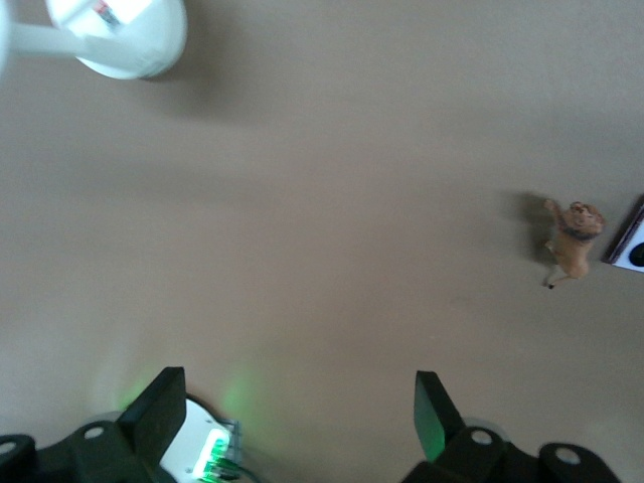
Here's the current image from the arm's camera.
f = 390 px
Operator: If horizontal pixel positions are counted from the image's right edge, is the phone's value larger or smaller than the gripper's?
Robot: Smaller.
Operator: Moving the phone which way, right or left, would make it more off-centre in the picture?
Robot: Right.
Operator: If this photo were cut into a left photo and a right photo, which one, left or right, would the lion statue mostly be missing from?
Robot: Left.
